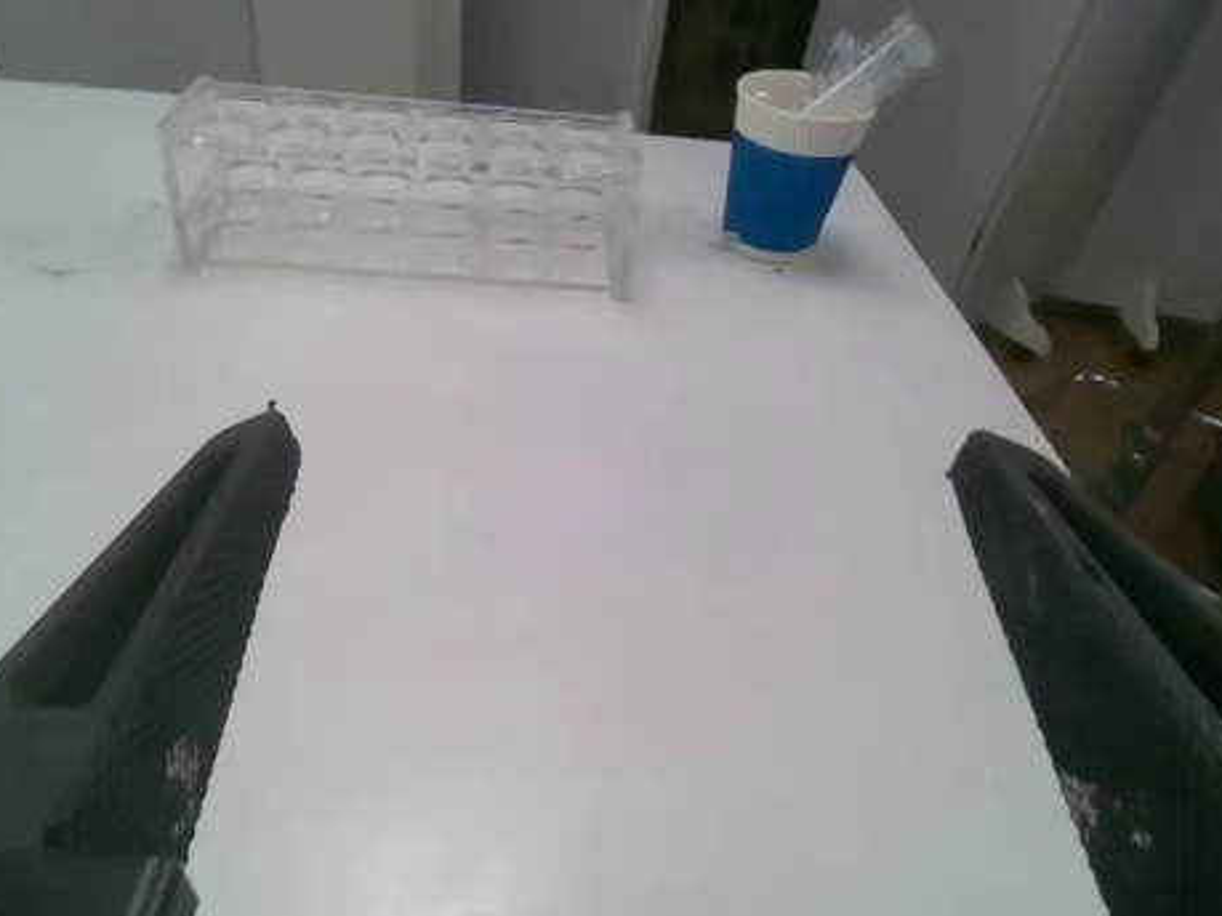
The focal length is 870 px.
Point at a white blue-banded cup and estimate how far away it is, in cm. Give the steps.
Location: (792, 147)
Edge pixels: (788, 254), (808, 72)
Size in pixels = sqrt((808 - 788)^2 + (254 - 72)^2) = 183 px
Actual size: about 10.4 cm
Depth = focal length * actual size / size in pixels = 870 * 10.4 / 183 = 49.4 cm
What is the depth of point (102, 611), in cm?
8.4
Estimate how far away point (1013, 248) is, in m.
1.633
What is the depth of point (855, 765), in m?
0.276
